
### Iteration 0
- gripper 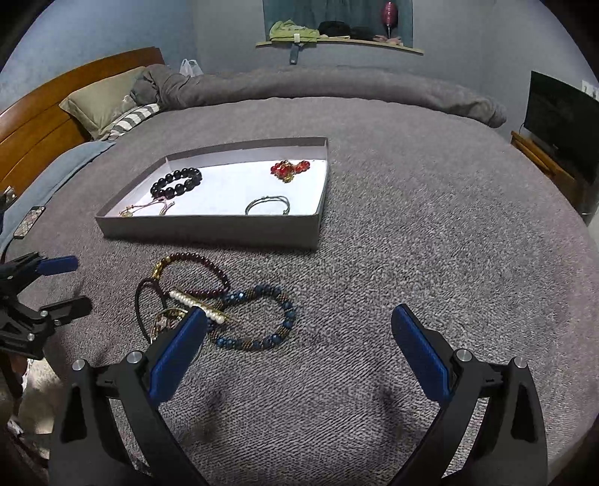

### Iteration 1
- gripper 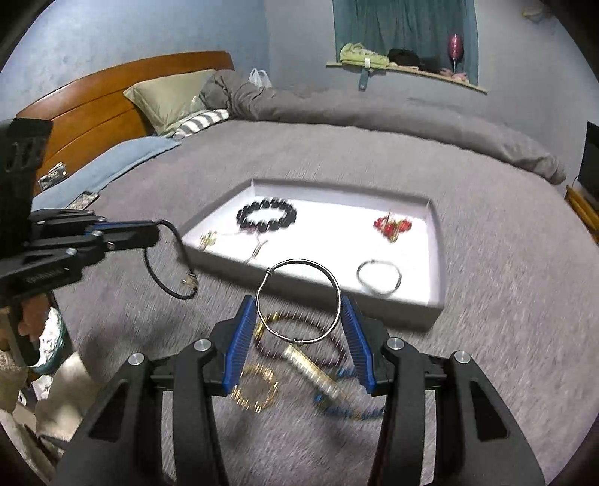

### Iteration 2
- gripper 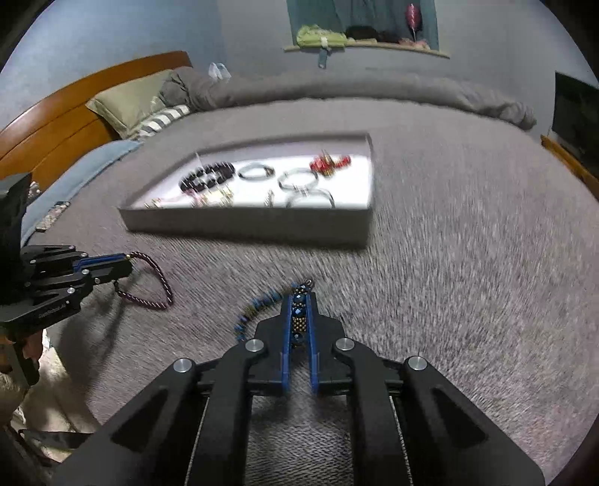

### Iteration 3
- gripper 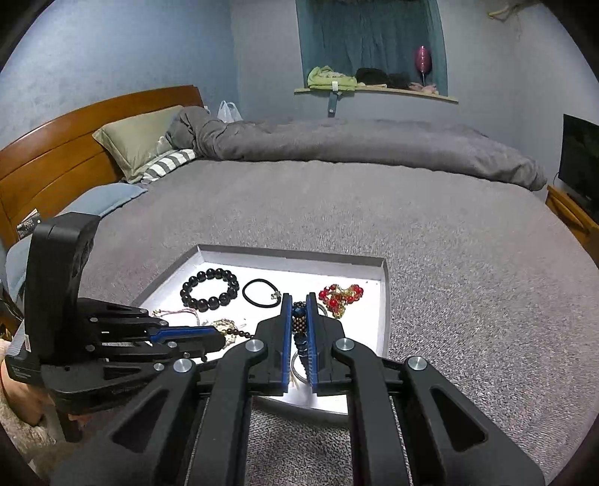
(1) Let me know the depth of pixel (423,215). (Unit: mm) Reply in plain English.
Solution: About 411 millimeters.
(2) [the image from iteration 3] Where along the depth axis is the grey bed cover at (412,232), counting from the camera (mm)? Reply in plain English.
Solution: 369 millimeters or so.
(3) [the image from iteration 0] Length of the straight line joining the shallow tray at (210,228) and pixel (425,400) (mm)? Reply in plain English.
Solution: The distance is about 212 millimeters.
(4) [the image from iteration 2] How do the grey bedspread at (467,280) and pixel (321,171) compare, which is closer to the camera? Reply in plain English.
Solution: The grey bedspread at (467,280) is nearer the lens.
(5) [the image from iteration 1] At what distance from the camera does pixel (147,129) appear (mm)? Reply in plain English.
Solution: I'd estimate 974 millimeters.
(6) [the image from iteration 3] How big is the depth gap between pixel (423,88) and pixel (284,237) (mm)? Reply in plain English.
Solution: Pixel (423,88) is farther by 1246 millimeters.
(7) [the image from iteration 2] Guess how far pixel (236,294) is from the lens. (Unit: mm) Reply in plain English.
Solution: I'd estimate 157 millimeters.
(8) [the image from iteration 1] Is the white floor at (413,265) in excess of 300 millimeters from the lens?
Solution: nope
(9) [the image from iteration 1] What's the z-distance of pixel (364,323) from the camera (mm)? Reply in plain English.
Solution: 91 millimeters from the camera.
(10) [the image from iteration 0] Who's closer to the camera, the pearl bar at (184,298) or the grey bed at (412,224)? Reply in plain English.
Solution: The pearl bar, it seems.
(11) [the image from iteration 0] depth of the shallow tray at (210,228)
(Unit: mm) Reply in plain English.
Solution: Roughly 186 millimeters from the viewpoint.
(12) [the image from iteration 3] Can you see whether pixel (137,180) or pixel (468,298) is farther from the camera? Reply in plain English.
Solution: I'd go with pixel (137,180).
